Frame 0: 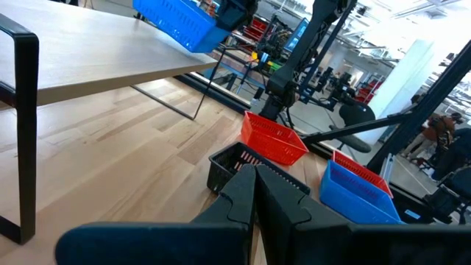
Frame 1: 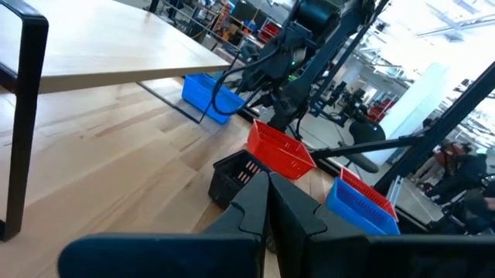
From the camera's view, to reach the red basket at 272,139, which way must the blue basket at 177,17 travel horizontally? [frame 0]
Right.
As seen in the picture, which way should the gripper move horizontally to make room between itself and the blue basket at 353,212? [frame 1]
Left.
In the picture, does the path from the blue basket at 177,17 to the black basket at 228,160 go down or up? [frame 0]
Down.
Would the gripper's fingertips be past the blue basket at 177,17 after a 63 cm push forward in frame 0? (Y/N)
Y.
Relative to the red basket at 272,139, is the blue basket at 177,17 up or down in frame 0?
Up.
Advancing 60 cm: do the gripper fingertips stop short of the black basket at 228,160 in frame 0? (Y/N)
N.
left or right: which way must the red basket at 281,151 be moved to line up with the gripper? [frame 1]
Left.
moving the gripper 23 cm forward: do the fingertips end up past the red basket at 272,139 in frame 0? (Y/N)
N.
